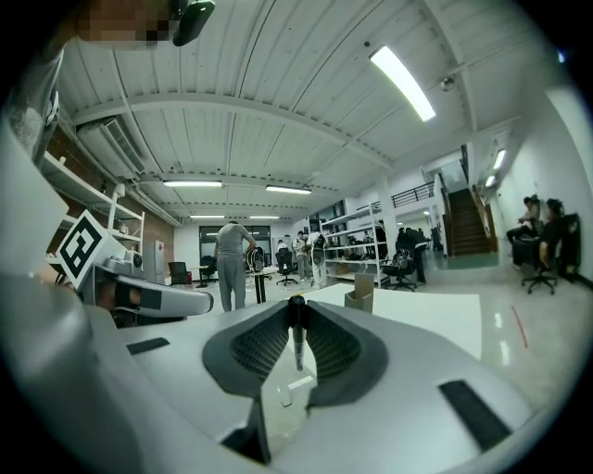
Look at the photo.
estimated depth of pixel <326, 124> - 1.82 metres
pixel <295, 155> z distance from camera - 2.55 metres
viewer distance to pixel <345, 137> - 2.00 metres
